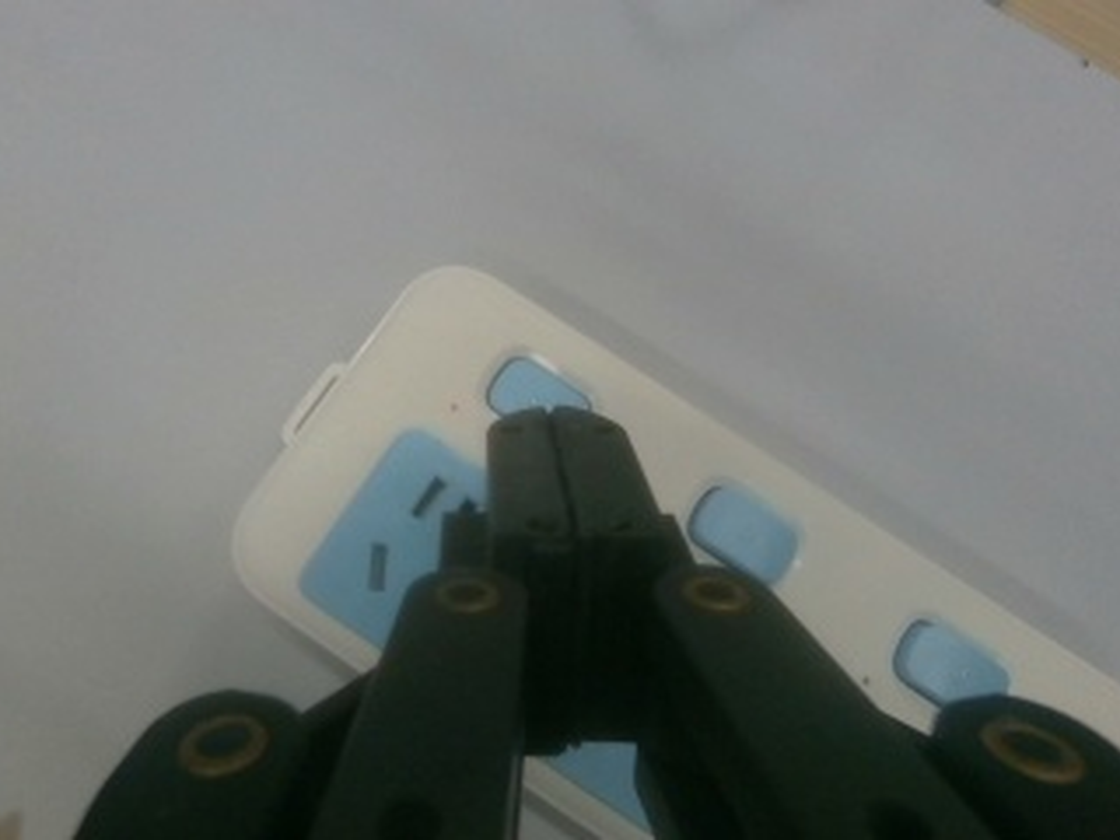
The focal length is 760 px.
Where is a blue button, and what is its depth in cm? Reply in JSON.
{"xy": [743, 533], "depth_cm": 13.2}
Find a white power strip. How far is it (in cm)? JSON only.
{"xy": [470, 358], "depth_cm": 13.9}
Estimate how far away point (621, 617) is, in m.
0.081
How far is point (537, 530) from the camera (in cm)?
8.3
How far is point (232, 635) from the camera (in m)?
0.153
